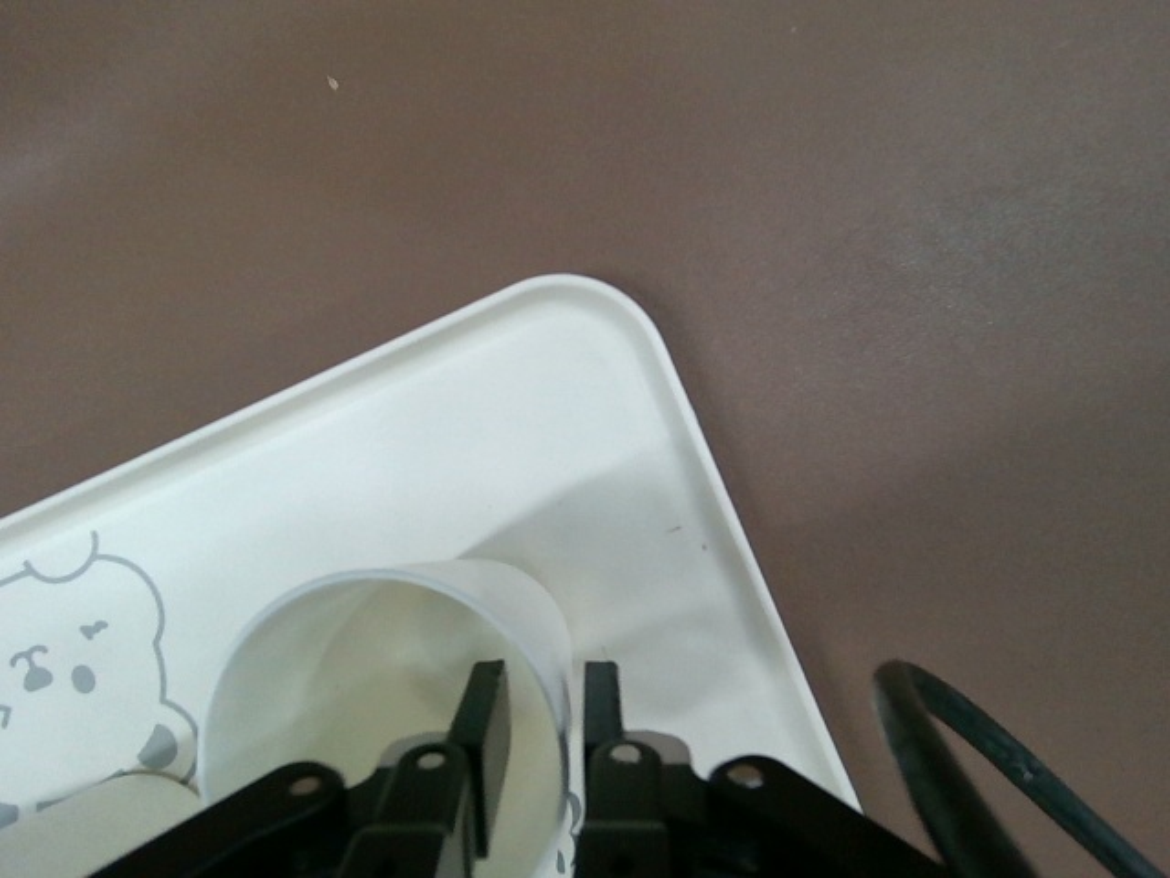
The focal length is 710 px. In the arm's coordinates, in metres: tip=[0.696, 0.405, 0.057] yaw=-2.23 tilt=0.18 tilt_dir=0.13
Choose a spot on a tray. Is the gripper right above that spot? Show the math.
Tray: pixel (521, 430)
Going straight down, the gripper lands at: (556, 672)
Offset right in the picture ≈ -0.016 m
Offset up in the picture ≈ 0.063 m
Picture right, in the arm's axes = (cos(yaw), sin(yaw)) = (cos(-2.23), sin(-2.23)) = (-0.612, -0.790)
Picture up, in the arm's axes = (-sin(yaw), cos(yaw)) = (0.790, -0.612)
Move = offset right · picture right + offset up · picture up = -0.016 · (-0.612, -0.790) + 0.063 · (0.790, -0.612) = (0.060, -0.026) m
New position = tip + move = (0.696, 0.405) + (0.060, -0.026) = (0.756, 0.379) m
Length of the move = √(0.060² + (-0.026)²) = 0.065 m
Lined up (within 0.02 m)? 0.065 ≥ 0.02, so no
